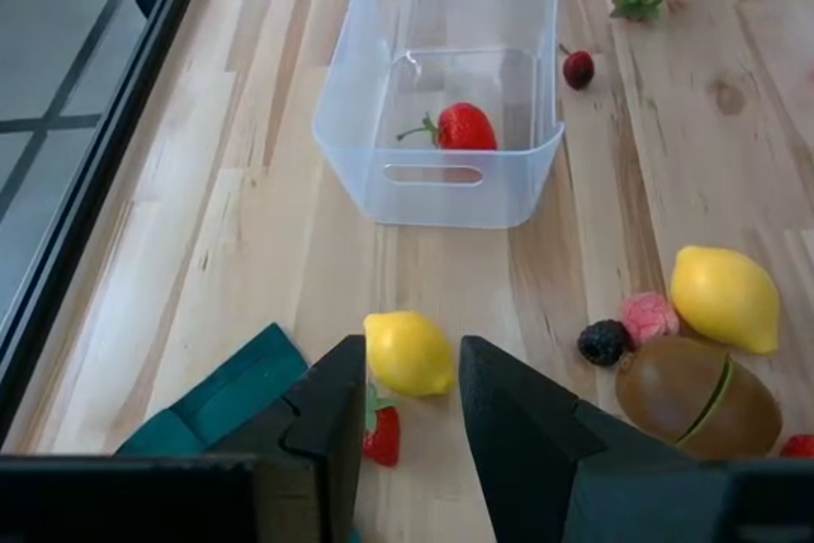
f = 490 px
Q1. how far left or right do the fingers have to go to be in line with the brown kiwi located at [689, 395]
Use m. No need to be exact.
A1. For the brown kiwi located at [689, 395]: 0.13 m right.

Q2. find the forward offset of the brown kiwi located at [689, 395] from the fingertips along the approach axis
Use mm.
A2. I'd say 89 mm.

